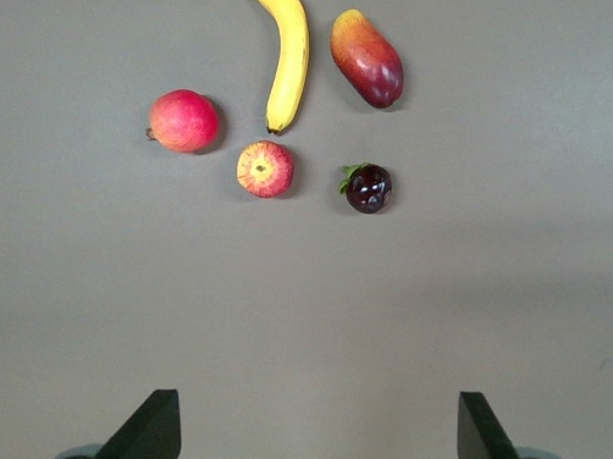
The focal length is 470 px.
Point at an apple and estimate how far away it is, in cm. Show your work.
Position in the image: (265, 169)
Edges: (238, 158), (291, 179)
Apparent size = sqrt((291 - 238)**2 + (179 - 158)**2) = 57 px
True size ~ 6.6 cm
Depth = focal length * true size / apparent size = 470 * 6.6 / 57 = 54.4 cm
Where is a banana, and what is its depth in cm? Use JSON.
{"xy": [286, 51], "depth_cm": 56.9}
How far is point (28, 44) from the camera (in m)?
0.608
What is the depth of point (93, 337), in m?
0.664
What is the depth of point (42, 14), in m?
0.602
